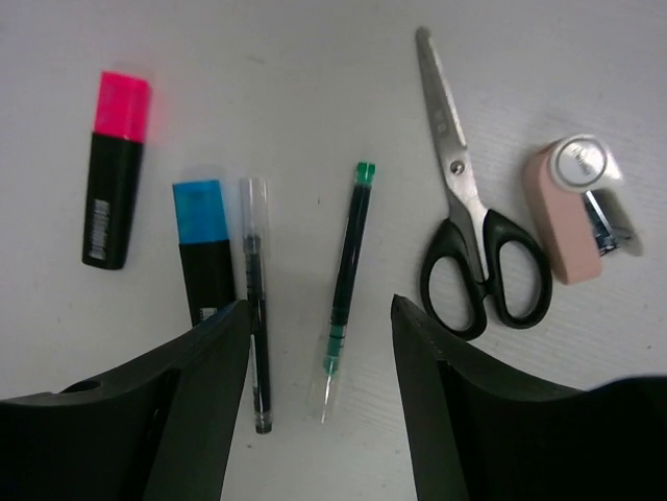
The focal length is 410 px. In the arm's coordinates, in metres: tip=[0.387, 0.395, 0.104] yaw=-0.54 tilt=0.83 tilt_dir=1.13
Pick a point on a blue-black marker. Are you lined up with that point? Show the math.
Blue-black marker: pixel (198, 198)
Where the gripper would land if lowered straight down: (341, 284)
Error right in the picture ≈ -0.073 m
Error up in the picture ≈ 0.045 m
Picture right, in the arm's axes = (cos(yaw), sin(yaw)) = (cos(-0.54), sin(-0.54)) = (0.858, -0.514)
Picture up, in the arm's axes = (-sin(yaw), cos(yaw)) = (0.514, 0.858)
Move = error right × picture right + error up × picture up = -0.073 × (0.858, -0.514) + 0.045 × (0.514, 0.858) = (-0.040, 0.076) m
New position = tip + move = (0.387, 0.395) + (-0.040, 0.076) = (0.347, 0.471) m
Length of the move = √((-0.040)² + 0.076²) = 0.086 m
Lined up (within 0.02 m)? 0.086 ≥ 0.02, so no
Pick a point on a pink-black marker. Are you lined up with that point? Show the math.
Pink-black marker: pixel (121, 119)
Where the gripper would land if lowered straight down: (341, 284)
Error right in the picture ≈ -0.113 m
Error up in the picture ≈ 0.087 m
Picture right, in the arm's axes = (cos(yaw), sin(yaw)) = (cos(-0.54), sin(-0.54)) = (0.858, -0.514)
Picture up, in the arm's axes = (-sin(yaw), cos(yaw)) = (0.514, 0.858)
Move = error right × picture right + error up × picture up = -0.113 × (0.858, -0.514) + 0.087 × (0.514, 0.858) = (-0.052, 0.133) m
New position = tip + move = (0.387, 0.395) + (-0.052, 0.133) = (0.335, 0.528) m
Length of the move = √((-0.052)² + 0.133²) = 0.143 m
Lined up (within 0.02 m)? 0.143 ≥ 0.02, so no
